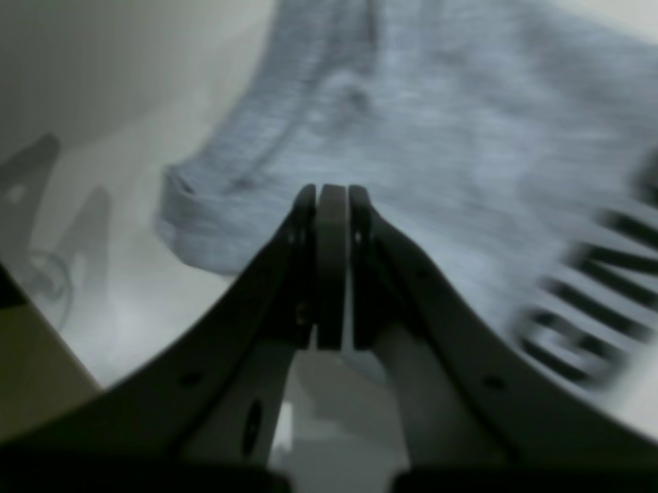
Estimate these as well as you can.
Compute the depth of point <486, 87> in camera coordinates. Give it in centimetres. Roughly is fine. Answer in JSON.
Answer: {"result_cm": 19}
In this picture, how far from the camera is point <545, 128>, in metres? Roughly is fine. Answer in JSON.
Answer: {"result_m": 0.18}
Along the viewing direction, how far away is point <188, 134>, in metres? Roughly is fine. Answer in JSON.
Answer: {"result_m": 0.24}
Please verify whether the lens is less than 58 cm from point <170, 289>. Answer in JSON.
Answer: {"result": true}
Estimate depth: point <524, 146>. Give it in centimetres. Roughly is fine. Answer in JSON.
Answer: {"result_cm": 18}
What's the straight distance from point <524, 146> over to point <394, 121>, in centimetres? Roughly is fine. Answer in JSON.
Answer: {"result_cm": 7}
